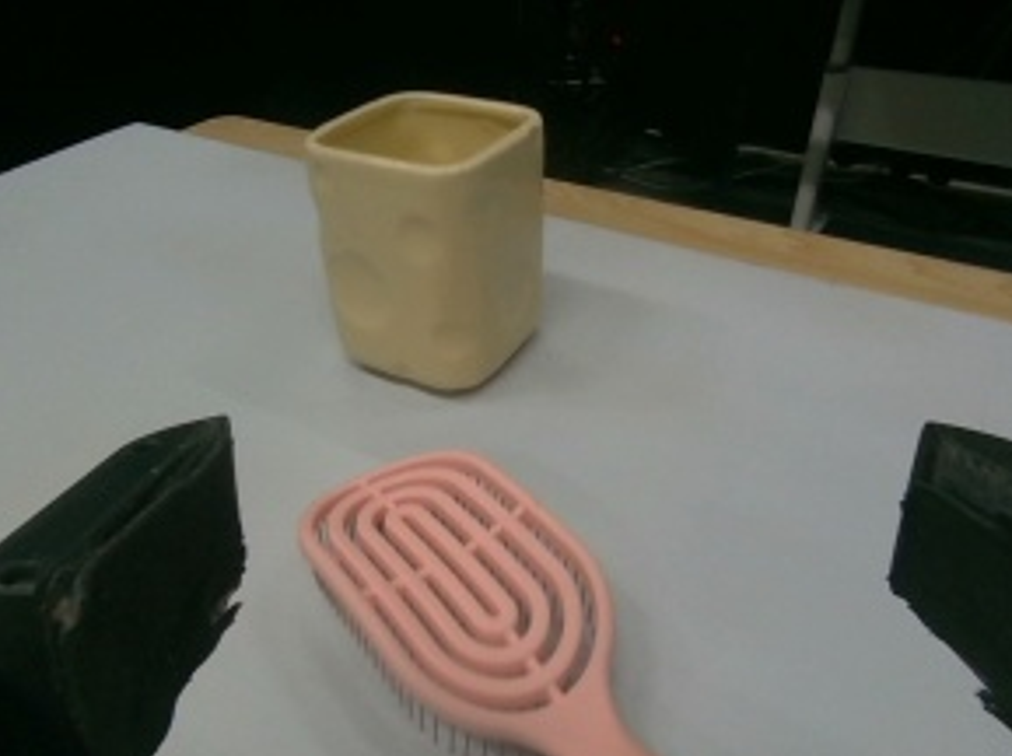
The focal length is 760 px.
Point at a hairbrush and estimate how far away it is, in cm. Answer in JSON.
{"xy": [474, 603], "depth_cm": 22.7}
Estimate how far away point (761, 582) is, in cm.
26.7
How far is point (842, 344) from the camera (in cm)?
37.6
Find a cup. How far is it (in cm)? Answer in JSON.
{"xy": [428, 232], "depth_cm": 29.7}
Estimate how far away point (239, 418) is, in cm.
34.8
